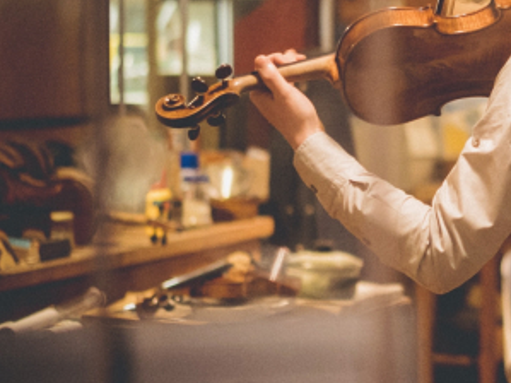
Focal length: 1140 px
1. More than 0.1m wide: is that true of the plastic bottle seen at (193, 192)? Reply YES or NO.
NO
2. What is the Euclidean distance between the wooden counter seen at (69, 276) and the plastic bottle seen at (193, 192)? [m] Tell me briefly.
roughly 0.54m
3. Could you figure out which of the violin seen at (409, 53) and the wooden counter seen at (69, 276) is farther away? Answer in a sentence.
The wooden counter is the more distant one.
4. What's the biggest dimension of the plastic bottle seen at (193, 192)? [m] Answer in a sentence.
It measures roughly 0.17m.
